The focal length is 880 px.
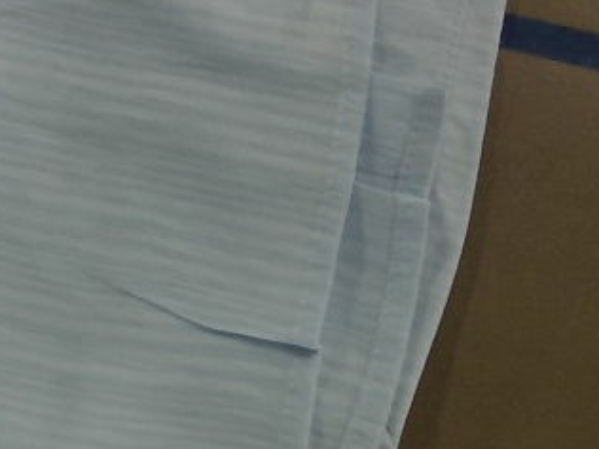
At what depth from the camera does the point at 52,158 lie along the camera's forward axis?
24.7 cm

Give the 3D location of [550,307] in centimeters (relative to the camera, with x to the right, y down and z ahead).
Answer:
(6.7, 2.3, 24.3)

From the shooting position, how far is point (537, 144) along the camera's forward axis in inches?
9.73

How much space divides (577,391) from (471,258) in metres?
0.045

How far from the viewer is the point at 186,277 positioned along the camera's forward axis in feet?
0.795

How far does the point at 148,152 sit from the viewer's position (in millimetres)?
247

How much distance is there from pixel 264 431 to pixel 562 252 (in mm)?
94

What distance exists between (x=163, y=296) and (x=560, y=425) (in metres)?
0.112

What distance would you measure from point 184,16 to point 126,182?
5.0 centimetres

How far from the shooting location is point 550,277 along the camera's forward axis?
9.58 inches

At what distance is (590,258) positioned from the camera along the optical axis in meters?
0.244

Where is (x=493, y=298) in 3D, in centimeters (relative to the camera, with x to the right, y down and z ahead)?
(5.2, 2.0, 24.3)

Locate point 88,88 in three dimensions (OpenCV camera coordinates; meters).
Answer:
(-0.061, -0.039, 0.249)

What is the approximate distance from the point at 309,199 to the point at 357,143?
20 mm

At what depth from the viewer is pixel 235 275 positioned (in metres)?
0.242

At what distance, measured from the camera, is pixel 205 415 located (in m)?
0.236

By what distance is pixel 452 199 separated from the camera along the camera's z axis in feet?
0.802

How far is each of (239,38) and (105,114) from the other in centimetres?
4.4
